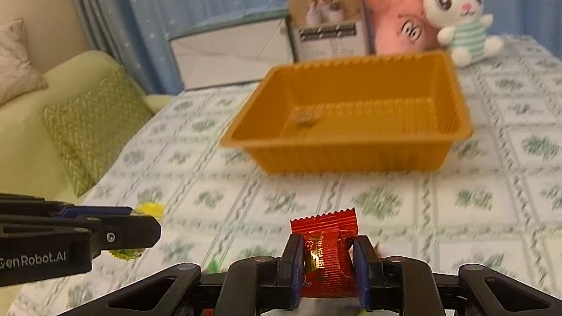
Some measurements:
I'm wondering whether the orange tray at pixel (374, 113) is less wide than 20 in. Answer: Yes.
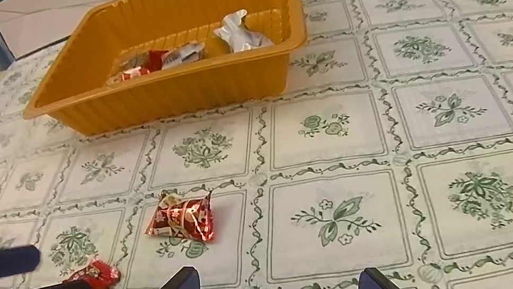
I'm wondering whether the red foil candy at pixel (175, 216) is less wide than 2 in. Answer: Yes.
